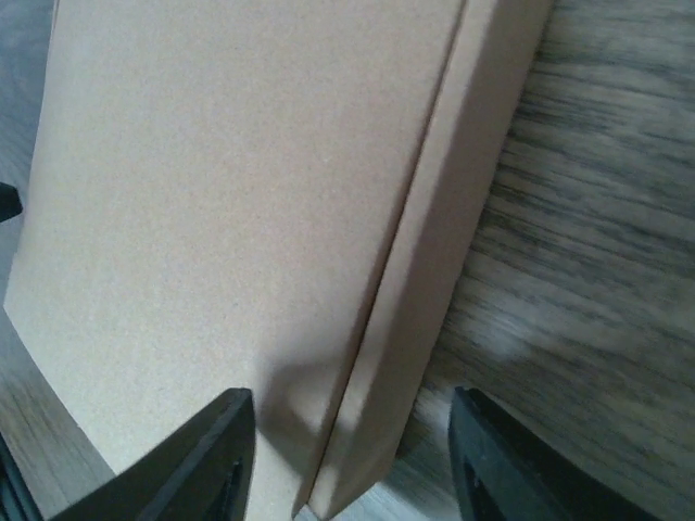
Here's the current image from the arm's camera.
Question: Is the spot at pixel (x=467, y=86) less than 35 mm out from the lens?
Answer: No.

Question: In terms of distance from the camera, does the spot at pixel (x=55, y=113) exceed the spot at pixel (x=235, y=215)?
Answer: Yes.

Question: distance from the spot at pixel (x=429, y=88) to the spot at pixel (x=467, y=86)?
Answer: Roughly 7 mm.

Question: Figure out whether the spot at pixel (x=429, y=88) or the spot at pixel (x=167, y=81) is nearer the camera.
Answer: The spot at pixel (x=429, y=88).

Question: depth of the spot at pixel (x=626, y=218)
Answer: Roughly 88 mm.

